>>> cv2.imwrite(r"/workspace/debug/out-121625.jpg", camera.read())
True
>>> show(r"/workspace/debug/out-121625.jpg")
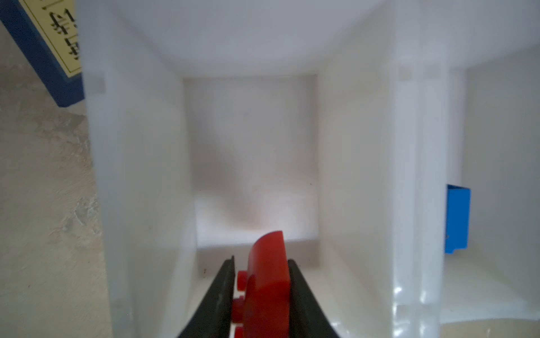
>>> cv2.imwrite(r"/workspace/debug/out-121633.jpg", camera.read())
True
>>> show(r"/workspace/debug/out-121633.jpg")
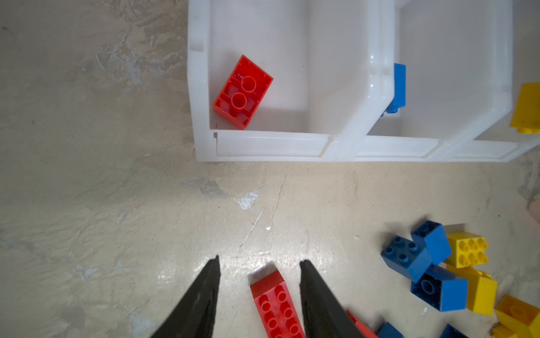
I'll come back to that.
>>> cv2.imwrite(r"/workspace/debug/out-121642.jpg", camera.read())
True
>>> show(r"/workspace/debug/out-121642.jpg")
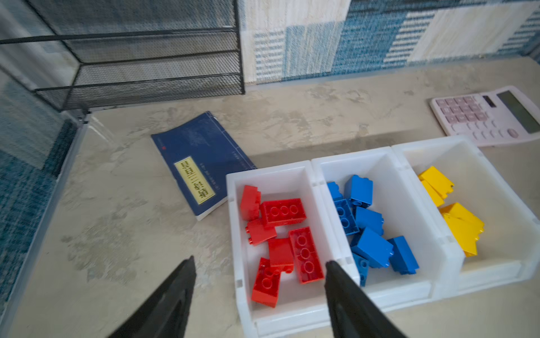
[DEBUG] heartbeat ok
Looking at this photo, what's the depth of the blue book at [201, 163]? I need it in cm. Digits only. 34.0
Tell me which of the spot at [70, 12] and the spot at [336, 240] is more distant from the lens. spot at [70, 12]
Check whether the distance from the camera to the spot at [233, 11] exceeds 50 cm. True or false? false
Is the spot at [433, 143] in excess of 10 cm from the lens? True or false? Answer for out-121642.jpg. true
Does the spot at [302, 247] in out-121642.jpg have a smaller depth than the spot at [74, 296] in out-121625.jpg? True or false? false
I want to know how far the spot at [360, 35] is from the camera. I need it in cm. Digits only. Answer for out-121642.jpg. 42.9
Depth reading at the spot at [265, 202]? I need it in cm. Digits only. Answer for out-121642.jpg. 27.6
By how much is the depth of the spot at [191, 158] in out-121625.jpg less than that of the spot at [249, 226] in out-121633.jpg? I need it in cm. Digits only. 4.3
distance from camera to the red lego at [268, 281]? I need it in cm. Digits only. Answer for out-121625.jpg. 7.1
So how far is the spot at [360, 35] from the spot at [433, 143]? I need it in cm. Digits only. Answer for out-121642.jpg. 29.1
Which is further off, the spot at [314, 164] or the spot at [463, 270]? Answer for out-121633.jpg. spot at [463, 270]
